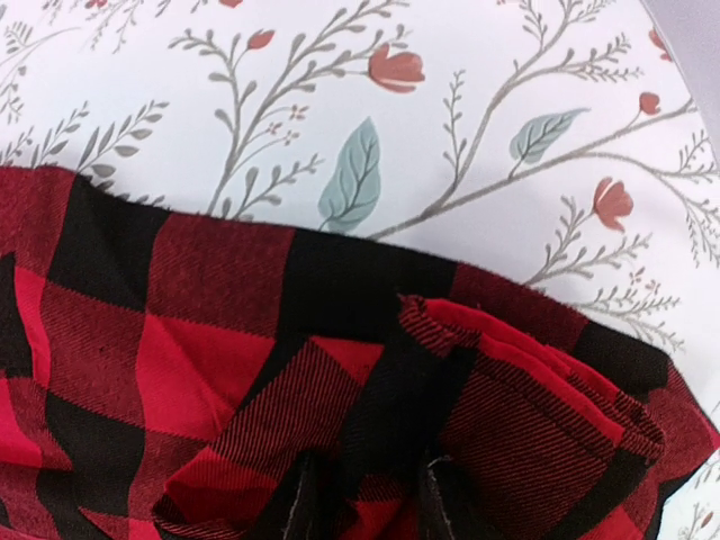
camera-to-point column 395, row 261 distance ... 95 mm
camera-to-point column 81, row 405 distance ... 93 mm
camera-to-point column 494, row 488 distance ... 74 mm
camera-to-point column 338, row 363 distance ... 91 mm
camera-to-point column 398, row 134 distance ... 98 mm
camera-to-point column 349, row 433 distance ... 85 mm
